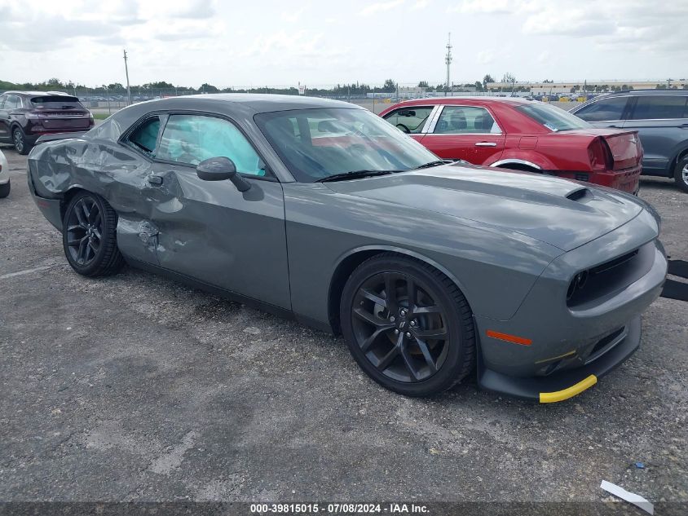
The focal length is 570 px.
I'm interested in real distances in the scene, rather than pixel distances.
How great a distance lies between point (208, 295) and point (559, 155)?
12.9ft

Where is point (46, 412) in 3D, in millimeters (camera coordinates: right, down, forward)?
(-1488, 774, 2831)

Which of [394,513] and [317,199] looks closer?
[394,513]

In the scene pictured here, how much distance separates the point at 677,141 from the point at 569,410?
25.6 ft

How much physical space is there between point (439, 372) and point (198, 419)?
47.4 inches

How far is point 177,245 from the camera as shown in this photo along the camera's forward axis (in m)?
3.82

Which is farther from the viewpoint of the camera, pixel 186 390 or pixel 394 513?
pixel 186 390

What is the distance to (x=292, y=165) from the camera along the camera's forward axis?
3.30m

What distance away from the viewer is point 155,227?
3948mm

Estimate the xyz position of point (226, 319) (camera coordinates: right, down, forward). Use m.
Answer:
(-0.83, 0.43, 4.00)

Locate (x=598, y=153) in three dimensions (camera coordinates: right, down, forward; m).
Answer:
(2.64, -1.08, 5.89)

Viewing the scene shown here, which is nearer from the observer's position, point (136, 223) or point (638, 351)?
point (638, 351)

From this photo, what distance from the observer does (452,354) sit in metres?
2.67

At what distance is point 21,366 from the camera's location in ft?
10.9

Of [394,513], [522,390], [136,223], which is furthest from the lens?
[136,223]

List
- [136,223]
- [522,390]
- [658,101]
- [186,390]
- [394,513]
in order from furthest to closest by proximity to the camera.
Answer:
[658,101] → [136,223] → [186,390] → [522,390] → [394,513]

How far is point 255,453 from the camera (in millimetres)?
2513

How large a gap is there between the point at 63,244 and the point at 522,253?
397cm

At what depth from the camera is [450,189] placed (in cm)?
310

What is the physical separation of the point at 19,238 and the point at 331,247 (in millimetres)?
4729

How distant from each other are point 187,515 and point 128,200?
8.55 feet

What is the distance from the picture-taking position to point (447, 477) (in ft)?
7.72

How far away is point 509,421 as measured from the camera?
2768 mm
